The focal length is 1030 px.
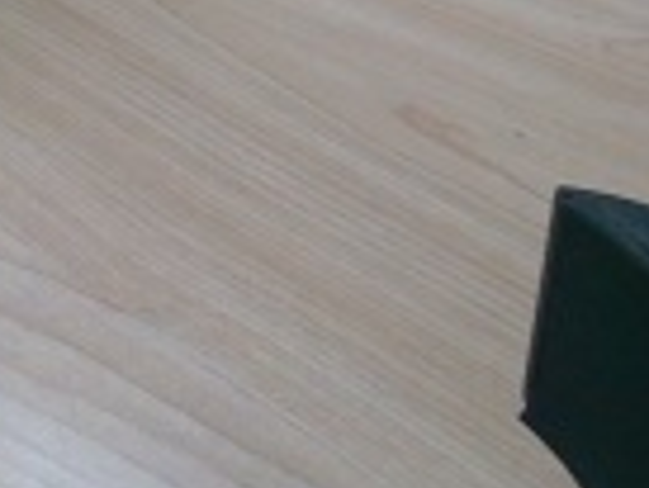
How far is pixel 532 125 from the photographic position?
0.889ft

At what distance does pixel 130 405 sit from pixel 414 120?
107mm

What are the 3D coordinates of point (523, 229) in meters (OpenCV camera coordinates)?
(0.043, -0.004, 0.249)

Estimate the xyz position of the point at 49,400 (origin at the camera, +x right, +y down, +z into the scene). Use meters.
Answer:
(-0.057, 0.033, 0.209)

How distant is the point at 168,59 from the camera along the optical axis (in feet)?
0.913

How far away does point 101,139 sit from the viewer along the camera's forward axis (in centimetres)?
25.8

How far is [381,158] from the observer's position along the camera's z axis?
0.260m

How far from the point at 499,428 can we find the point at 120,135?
4.50 inches

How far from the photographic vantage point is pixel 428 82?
0.912ft

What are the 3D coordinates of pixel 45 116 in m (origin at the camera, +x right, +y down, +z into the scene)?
(-0.073, -0.033, 0.261)

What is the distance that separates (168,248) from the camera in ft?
0.776

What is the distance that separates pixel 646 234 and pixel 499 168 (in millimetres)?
168

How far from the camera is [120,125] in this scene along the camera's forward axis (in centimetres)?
26.1

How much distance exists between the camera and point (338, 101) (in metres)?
0.272

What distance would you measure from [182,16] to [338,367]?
12.1 centimetres

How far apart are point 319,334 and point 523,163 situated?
0.071 m

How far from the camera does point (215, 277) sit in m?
0.233
